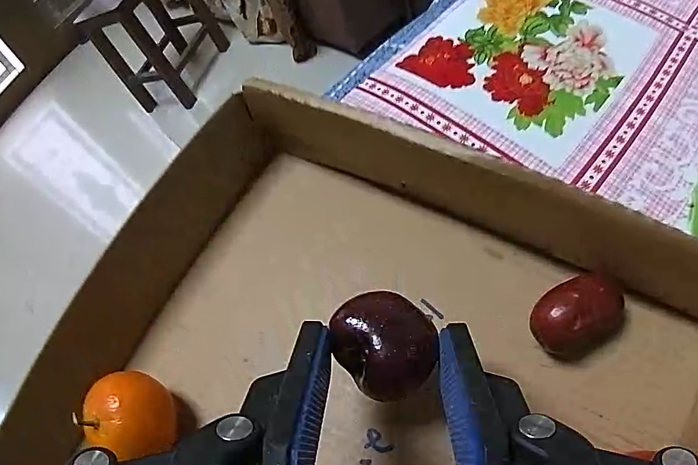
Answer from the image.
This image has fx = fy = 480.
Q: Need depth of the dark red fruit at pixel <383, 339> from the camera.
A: about 118 millimetres
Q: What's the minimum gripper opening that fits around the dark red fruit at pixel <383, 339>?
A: about 25 millimetres
